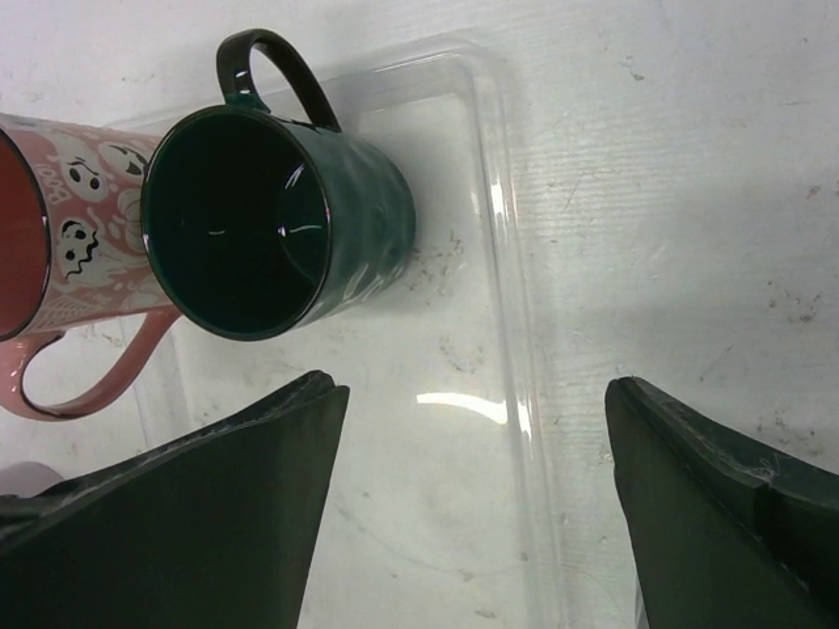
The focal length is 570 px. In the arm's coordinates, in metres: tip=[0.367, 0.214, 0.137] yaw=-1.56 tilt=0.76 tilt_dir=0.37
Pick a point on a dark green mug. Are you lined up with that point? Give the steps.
Dark green mug: at (277, 203)
Going straight down, the gripper lands at: (559, 307)
Gap right in the image ≈ -0.143 m
Gap up in the image ≈ 0.049 m
Image right, in the arm's axes = (cos(yaw), sin(yaw)) = (cos(-1.56), sin(-1.56)) = (0.011, -1.000)
Image up, in the arm's axes = (-sin(yaw), cos(yaw)) = (1.000, 0.011)
Move = gap right × image right + gap up × image up = -0.143 × (0.011, -1.000) + 0.049 × (1.000, 0.011) = (0.047, 0.144) m
Goal = tip + move = (0.367, 0.214) + (0.047, 0.144) = (0.414, 0.358) m
Distance to move = √(0.047² + 0.144²) = 0.151 m
Lined up (within 0.02 m)? 0.151 ≥ 0.02, so no
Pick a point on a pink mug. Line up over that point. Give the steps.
Pink mug: at (7, 239)
Going straight down, the gripper lands at: (559, 307)
Gap right in the image ≈ -0.224 m
Gap up in the image ≈ 0.032 m
Image right, in the arm's axes = (cos(yaw), sin(yaw)) = (cos(-1.56), sin(-1.56)) = (0.011, -1.000)
Image up, in the arm's axes = (-sin(yaw), cos(yaw)) = (1.000, 0.011)
Move = gap right × image right + gap up × image up = -0.224 × (0.011, -1.000) + 0.032 × (1.000, 0.011) = (0.030, 0.224) m
Goal = tip + move = (0.367, 0.214) + (0.030, 0.224) = (0.397, 0.438) m
Distance to move = √(0.030² + 0.224²) = 0.226 m
Lined up already (within 0.02 m)? 0.226 ≥ 0.02, so no
